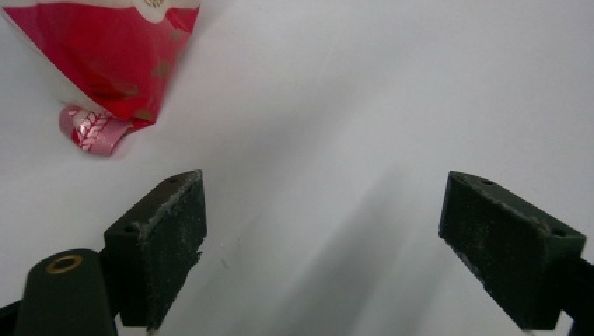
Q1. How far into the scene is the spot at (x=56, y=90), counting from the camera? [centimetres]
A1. Maybe 14.9 cm.

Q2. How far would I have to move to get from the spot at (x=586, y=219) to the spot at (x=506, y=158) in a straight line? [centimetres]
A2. They're about 4.4 cm apart.

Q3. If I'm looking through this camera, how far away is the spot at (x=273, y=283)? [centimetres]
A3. 12.3 cm from the camera.

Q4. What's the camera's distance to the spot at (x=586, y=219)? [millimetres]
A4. Around 146 mm.

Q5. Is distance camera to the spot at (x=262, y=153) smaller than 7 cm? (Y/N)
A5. N

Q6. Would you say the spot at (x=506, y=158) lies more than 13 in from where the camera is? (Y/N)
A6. N

